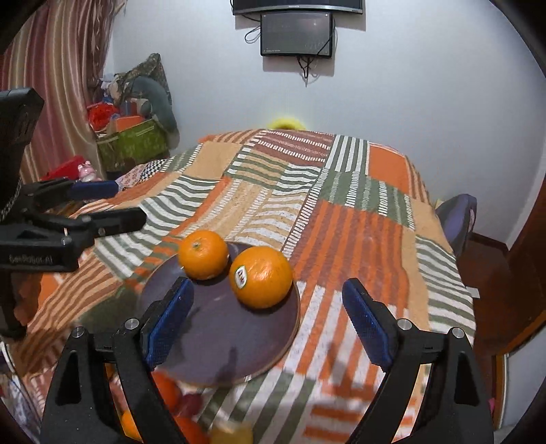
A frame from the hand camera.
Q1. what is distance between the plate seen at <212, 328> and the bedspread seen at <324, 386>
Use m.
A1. I get 0.135 m.

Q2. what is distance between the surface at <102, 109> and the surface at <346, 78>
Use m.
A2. I get 1.727 m.

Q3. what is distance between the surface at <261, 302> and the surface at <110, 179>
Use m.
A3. I get 1.729 m.

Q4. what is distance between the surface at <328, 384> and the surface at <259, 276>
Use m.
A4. I get 0.132 m.

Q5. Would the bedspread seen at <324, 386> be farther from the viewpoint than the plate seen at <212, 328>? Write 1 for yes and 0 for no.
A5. 0

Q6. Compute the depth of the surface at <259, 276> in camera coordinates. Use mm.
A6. Close to 204 mm.

